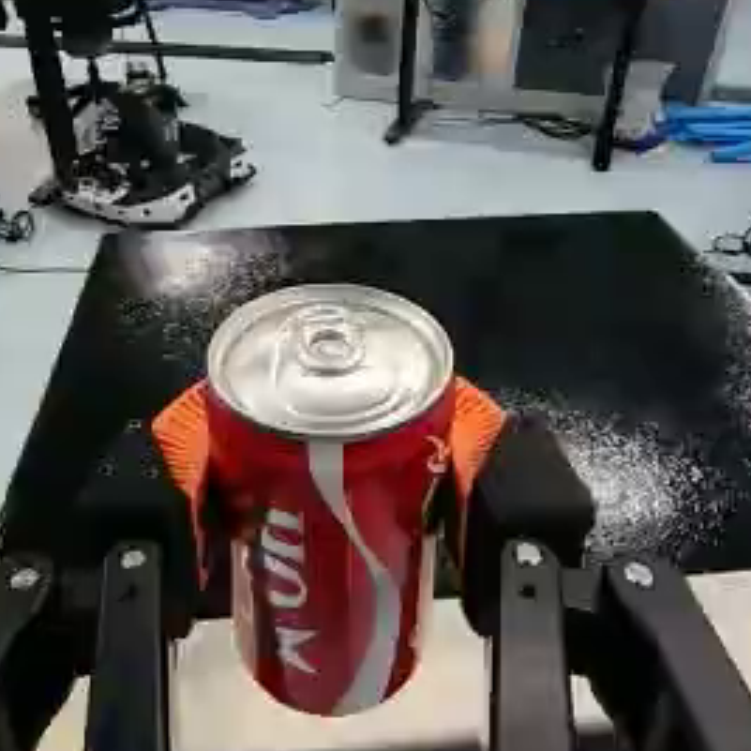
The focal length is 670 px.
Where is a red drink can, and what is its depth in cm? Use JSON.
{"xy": [327, 378], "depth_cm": 15.2}
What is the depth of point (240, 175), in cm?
249.7
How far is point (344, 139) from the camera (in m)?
3.00
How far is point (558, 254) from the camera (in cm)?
52.1
